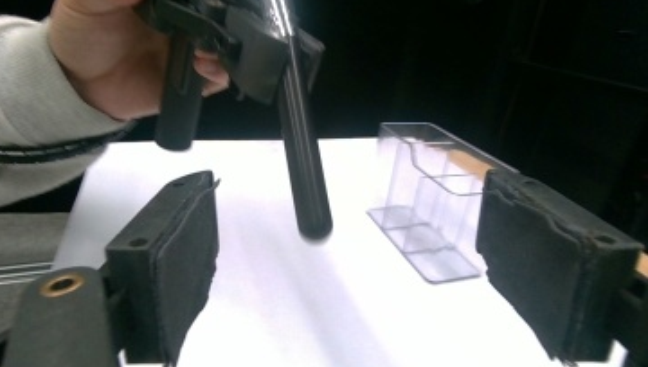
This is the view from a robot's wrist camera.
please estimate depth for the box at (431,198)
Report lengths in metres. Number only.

0.320

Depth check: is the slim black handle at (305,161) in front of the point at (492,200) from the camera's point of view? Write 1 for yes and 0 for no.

0

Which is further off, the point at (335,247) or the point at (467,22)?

point at (467,22)

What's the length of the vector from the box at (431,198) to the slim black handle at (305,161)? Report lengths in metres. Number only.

0.211

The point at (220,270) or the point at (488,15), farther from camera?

point at (488,15)

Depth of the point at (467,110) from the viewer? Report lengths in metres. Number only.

1.489

